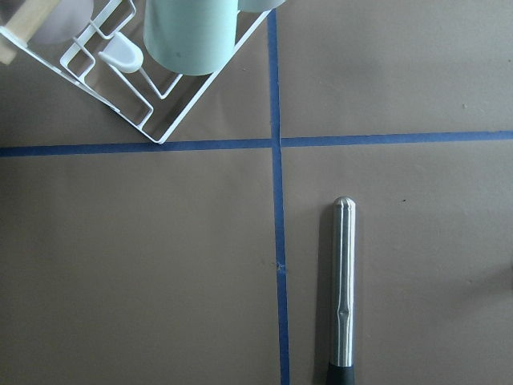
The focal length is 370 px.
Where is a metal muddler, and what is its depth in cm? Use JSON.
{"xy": [341, 369], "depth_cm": 38.3}
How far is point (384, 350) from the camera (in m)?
0.402
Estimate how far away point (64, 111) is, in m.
0.389
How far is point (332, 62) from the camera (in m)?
0.398
